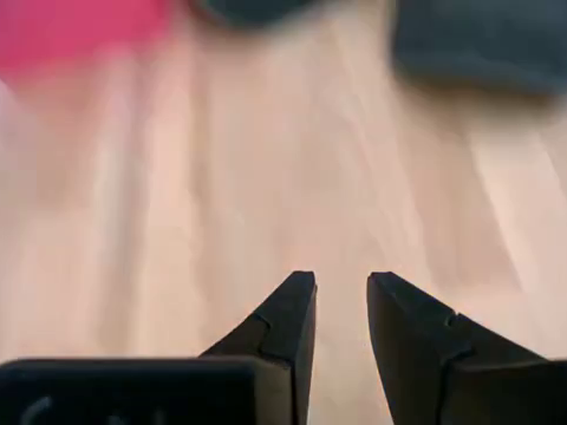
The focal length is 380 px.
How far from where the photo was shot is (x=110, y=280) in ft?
0.81

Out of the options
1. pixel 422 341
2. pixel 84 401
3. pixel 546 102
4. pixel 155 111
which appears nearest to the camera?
pixel 84 401

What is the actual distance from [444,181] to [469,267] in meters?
0.06

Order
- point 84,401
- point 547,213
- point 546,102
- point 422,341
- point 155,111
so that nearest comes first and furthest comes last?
point 84,401 → point 422,341 → point 547,213 → point 546,102 → point 155,111

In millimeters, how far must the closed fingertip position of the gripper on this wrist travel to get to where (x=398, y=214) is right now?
139

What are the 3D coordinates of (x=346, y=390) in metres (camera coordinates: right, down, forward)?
(0.034, 0.095, 0.200)

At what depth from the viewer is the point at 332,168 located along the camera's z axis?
255mm

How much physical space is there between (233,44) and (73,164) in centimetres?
15.6

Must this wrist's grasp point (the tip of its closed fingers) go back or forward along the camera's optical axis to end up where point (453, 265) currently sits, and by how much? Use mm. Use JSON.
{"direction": "forward", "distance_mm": 109}

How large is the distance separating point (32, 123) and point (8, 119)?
0.02 meters

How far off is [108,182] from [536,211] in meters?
0.28

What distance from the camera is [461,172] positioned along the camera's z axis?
23.9cm

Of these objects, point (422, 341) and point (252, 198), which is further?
point (252, 198)

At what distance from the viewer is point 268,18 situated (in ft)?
1.05

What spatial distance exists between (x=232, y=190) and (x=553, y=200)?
0.20 metres

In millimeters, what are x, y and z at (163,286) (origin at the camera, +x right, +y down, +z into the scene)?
(-74, 46, 240)

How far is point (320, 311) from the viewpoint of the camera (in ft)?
0.72

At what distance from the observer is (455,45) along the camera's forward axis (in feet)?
0.78

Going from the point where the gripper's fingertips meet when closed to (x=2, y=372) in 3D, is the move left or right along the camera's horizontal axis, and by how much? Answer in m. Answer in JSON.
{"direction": "left", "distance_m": 0.042}

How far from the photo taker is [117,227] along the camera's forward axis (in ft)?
0.86

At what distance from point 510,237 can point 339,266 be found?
10.3 centimetres

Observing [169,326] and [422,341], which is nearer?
[422,341]

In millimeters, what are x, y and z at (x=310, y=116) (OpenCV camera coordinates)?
(19, -69, 275)

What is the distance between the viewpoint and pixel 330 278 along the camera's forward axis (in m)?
0.23

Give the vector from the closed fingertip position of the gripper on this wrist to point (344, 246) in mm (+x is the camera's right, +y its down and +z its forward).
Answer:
(21, 2, 123)

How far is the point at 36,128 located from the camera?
1.020 feet
